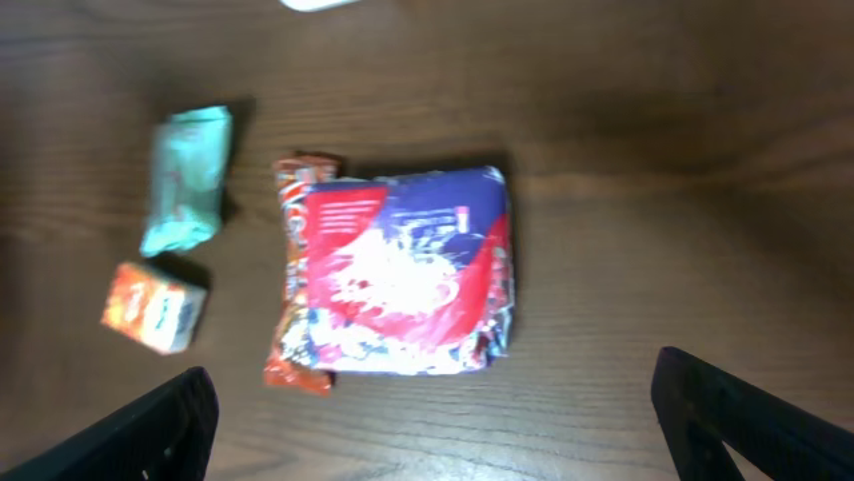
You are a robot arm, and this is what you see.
How far does the arm still need to advance before the fingertips are even with the teal wipes pack at (191, 142)? (in cm) Use a full sentence. The fingertips would draw even with the teal wipes pack at (191, 142) after a forward move of 26.0 centimetres.
Is the teal wipes pack at (191, 142) left or right of the gripper, and by how much? (in cm) Use a full sentence. The left/right displacement of the teal wipes pack at (191, 142) relative to the tool tip is 18.0 centimetres left.
For the gripper to line up with the teal wipes pack at (191, 142), what vertical move in the gripper's own frame is needed? (in cm) Use a full sentence. The end-effector-frame vertical offset from the gripper line to the teal wipes pack at (191, 142) comes out to 0.1 centimetres up.
